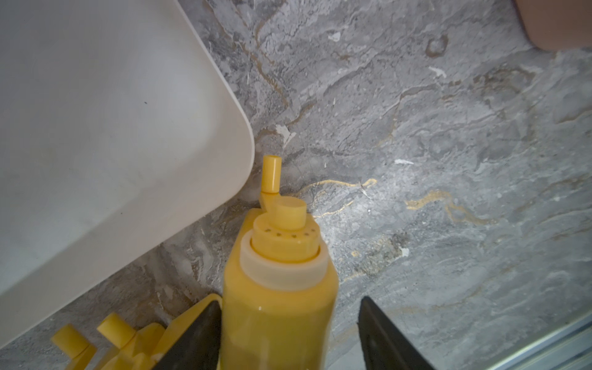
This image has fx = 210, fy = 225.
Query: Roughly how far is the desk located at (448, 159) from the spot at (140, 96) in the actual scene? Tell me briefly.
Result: They're about 7.9 inches apart.
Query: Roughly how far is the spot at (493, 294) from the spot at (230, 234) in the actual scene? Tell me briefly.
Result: They're about 8.8 inches apart.
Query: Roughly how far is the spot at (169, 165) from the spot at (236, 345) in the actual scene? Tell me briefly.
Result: They're about 4.2 inches apart.
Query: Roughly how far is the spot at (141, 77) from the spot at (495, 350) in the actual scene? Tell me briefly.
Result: They're about 13.7 inches apart.
